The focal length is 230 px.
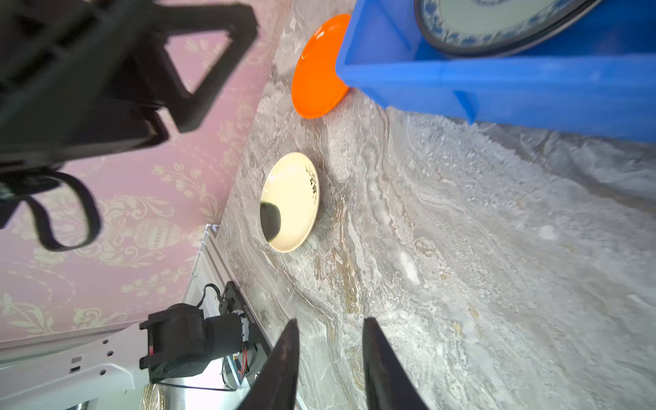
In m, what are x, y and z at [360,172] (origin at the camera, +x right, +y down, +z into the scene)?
(0.040, -0.034, 0.299)

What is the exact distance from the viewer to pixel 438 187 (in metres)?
0.23

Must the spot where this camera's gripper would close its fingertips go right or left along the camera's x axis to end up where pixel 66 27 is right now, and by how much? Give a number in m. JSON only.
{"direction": "left", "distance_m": 0.074}

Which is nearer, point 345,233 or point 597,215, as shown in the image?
point 597,215

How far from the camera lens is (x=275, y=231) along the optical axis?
390mm

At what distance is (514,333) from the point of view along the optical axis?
0.18 meters

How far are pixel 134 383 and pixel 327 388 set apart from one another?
245 mm

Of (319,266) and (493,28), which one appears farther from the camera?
(319,266)

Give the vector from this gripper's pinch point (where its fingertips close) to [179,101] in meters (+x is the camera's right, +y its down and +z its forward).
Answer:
(-0.093, -0.108, 0.049)

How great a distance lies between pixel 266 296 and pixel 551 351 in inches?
14.21

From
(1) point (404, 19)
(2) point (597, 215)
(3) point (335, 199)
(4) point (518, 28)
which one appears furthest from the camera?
(3) point (335, 199)

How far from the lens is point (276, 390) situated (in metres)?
0.06

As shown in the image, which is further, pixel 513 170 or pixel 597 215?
pixel 513 170

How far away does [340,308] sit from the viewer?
289 mm

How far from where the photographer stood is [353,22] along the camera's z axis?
0.21 m

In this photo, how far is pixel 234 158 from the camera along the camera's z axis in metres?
0.62

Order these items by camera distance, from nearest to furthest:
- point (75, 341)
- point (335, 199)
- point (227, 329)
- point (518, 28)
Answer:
point (518, 28)
point (335, 199)
point (227, 329)
point (75, 341)

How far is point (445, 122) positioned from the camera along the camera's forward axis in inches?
9.26

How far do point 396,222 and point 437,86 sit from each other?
13.9 centimetres

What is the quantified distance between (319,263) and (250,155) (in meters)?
0.31

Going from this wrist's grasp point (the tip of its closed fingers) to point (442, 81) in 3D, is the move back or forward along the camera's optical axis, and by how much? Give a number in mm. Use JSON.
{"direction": "forward", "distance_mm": 51}

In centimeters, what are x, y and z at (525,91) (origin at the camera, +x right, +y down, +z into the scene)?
(10.2, -5.3, 12.0)

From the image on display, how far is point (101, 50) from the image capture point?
7.1cm

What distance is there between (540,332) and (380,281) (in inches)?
5.21

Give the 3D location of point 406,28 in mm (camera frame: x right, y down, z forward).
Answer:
(82, -170, 245)

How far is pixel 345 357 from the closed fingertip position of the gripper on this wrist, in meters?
0.22

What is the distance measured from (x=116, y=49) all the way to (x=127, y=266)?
26.10 inches
